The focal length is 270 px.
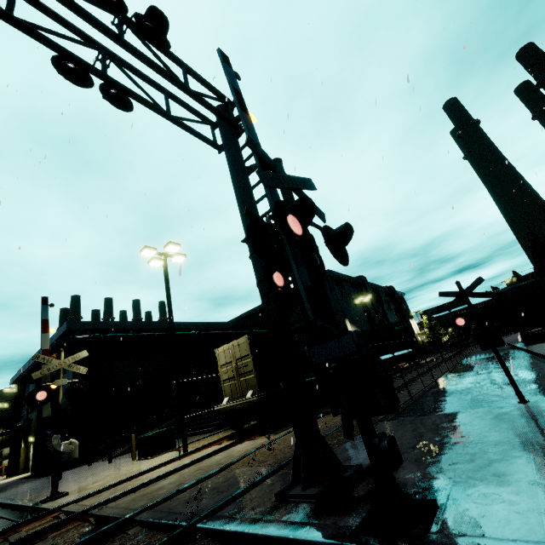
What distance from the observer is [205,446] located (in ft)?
37.6

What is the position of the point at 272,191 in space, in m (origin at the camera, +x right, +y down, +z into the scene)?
(0.01, -1.22, 4.09)

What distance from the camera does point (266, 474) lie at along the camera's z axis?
17.7ft

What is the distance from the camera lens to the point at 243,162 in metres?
6.81

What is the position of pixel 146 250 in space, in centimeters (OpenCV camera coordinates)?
(-666, -114, 1436)

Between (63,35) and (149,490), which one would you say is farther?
(149,490)

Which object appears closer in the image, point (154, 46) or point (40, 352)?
point (154, 46)

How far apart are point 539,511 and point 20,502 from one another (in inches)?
636

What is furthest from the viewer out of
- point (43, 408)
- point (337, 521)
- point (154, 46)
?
point (43, 408)

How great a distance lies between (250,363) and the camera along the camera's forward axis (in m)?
12.5

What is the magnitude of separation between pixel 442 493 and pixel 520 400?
421 centimetres

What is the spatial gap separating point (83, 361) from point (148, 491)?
1972 cm

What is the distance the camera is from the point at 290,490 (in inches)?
166

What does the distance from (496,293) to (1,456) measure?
7227cm

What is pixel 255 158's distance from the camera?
422cm

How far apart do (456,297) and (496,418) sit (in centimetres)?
273

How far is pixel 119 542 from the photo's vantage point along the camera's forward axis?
182 inches

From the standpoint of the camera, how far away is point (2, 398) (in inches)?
2190

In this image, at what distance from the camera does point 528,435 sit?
411cm

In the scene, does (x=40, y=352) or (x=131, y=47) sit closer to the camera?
(x=131, y=47)

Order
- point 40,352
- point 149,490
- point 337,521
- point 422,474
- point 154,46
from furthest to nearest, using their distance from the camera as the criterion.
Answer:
point 40,352, point 149,490, point 154,46, point 422,474, point 337,521

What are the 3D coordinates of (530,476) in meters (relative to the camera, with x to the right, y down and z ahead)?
(2.88, 2.28, 3.04)

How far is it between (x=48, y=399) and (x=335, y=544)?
1195 centimetres
